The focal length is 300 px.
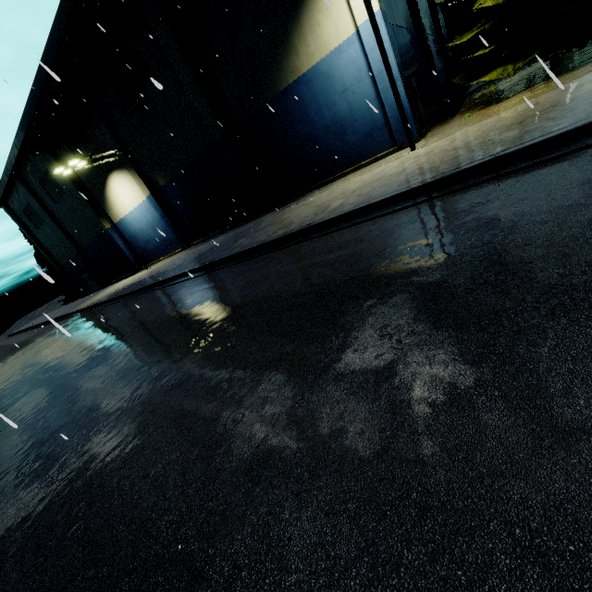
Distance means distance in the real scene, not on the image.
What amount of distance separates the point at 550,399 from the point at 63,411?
7.48 metres

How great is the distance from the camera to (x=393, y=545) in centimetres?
156

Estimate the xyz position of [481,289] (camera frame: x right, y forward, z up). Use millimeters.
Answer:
(1860, 2969, 70)

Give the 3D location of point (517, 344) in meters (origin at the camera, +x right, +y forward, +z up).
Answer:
(1.67, 2.23, -0.37)

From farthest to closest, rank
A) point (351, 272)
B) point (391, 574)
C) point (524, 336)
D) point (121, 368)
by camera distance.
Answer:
point (121, 368) > point (351, 272) > point (524, 336) > point (391, 574)

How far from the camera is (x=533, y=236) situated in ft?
10.9

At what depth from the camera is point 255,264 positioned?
8.71m

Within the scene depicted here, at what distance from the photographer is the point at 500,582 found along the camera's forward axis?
50.3 inches

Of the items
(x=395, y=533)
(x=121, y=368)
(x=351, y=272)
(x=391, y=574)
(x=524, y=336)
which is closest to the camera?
(x=391, y=574)

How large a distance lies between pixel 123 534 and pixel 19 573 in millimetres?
1174

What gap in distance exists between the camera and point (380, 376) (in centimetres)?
262

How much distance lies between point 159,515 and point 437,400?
243 centimetres

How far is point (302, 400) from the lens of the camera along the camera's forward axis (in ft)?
9.31

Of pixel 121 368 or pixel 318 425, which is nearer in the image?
pixel 318 425

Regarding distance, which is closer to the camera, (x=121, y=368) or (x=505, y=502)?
(x=505, y=502)

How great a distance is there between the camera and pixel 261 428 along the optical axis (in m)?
2.77

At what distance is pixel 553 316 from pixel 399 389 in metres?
1.31

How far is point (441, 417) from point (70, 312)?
101 feet

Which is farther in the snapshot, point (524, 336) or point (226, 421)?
point (226, 421)

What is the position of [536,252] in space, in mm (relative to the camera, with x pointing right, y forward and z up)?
(2480, 3047, 452)

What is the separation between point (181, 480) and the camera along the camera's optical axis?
2.69 meters

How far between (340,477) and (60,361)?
11.9 meters

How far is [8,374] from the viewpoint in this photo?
13609 millimetres
